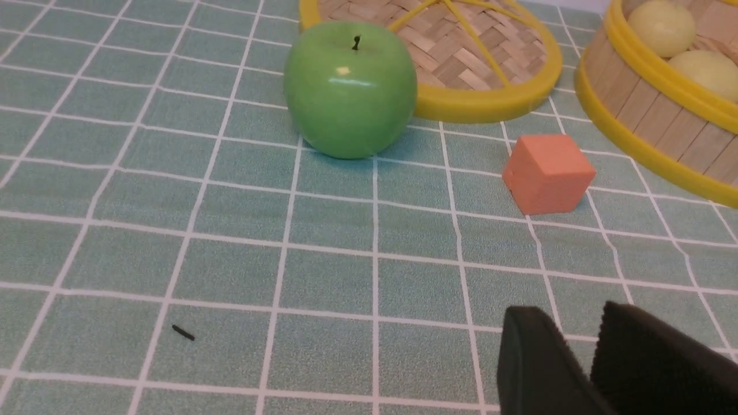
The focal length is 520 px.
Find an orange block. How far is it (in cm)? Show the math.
Pixel: (549, 172)
Edge pixels: (502, 174), (595, 174)
Size in the image = 595 - 502 = 93 px
True size ≈ 5.5 cm
Depth = focal length · true size / size in the image = 520 · 5.5 / 93 = 30.8 cm
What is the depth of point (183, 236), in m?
0.266
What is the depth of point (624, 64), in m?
0.387
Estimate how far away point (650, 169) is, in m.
0.388
